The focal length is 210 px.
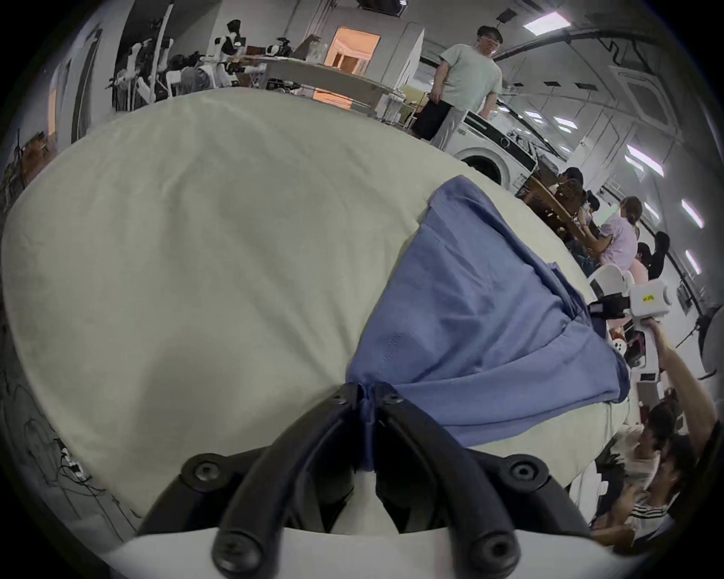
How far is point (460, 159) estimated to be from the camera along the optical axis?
3.555 feet

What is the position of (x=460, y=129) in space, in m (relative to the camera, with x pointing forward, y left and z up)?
(0.931, -0.570, 0.937)

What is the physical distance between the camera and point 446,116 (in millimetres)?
1174

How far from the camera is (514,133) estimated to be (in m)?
1.075

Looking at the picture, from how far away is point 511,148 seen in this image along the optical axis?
91.6cm

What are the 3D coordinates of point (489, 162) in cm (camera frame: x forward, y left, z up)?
(104.0, -79.8, 80.2)

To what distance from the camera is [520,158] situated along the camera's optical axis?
0.941m

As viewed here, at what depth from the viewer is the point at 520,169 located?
3.243 feet

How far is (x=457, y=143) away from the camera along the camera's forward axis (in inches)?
39.50

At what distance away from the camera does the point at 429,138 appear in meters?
1.404

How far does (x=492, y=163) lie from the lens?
1.032 m

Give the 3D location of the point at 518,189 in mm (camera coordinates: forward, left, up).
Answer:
(1093, -1049, 682)
